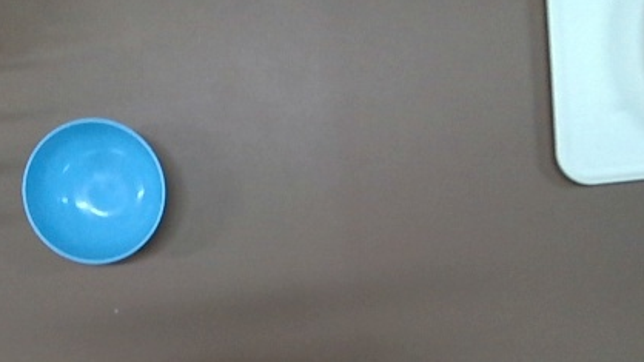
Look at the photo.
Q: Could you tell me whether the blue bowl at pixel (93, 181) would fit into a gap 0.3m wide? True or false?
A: True.
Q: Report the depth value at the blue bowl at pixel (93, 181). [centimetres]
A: 59.0cm.
